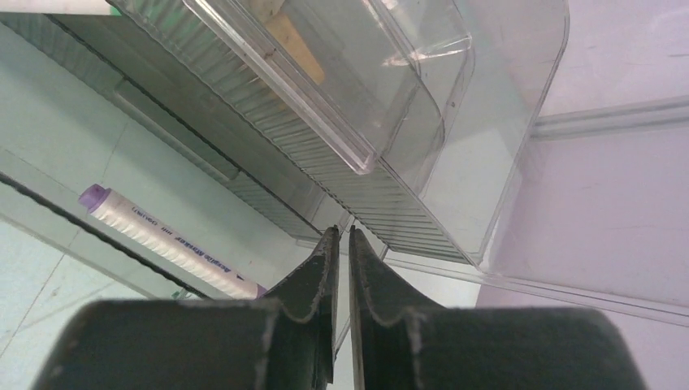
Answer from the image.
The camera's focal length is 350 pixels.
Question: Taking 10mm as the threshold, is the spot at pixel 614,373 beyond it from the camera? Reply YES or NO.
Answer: YES

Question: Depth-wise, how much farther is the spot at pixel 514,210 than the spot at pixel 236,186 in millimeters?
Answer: 324mm

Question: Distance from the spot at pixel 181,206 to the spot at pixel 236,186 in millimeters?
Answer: 39mm

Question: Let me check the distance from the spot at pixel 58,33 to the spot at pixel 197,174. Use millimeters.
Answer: 106mm

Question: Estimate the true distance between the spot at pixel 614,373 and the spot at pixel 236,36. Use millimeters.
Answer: 91mm

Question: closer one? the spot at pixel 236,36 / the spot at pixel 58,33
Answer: the spot at pixel 236,36

